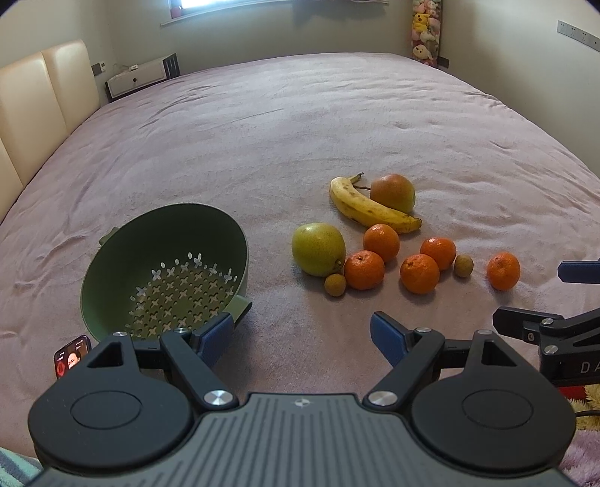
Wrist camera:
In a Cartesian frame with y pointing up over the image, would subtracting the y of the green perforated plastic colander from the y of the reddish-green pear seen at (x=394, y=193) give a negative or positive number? Positive
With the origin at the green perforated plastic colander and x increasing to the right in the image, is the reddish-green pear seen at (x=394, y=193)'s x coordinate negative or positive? Positive
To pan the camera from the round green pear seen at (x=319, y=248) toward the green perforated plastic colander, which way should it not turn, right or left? Right
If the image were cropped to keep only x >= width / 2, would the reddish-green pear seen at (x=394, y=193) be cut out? No
